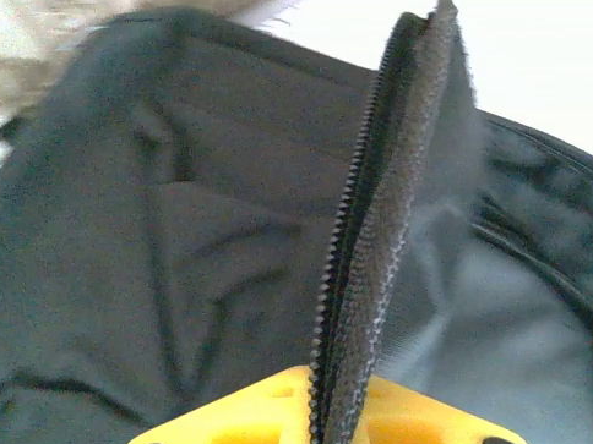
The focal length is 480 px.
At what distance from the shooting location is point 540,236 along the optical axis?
291mm

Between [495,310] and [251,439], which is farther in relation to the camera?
[495,310]

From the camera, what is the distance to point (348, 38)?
405mm

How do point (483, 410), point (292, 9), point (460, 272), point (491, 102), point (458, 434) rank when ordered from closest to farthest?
point (458, 434) < point (483, 410) < point (460, 272) < point (491, 102) < point (292, 9)

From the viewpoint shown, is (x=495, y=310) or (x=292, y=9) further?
(x=292, y=9)

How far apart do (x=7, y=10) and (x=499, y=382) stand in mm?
405

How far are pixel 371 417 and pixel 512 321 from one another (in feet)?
0.81

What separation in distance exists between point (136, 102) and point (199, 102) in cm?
3.6

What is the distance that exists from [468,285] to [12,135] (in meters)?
0.38

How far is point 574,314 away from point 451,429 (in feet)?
0.87

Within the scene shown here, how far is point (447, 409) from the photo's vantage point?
72 millimetres

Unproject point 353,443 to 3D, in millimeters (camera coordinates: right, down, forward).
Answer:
(8, 30, 64)

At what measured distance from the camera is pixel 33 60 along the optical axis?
374 millimetres

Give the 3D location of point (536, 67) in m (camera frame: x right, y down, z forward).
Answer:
(0.198, -0.127, 0.382)

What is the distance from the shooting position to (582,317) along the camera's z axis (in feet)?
0.93

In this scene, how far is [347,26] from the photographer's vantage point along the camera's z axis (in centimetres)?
41.0

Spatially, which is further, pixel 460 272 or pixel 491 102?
pixel 491 102

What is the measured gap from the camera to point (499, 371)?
0.28 meters

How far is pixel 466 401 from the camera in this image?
272 mm

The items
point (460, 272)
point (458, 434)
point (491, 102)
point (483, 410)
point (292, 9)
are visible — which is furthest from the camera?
point (292, 9)

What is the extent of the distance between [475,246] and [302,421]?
255 millimetres

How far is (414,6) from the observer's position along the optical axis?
411mm

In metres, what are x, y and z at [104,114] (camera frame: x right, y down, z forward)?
(-0.111, -0.063, 0.280)
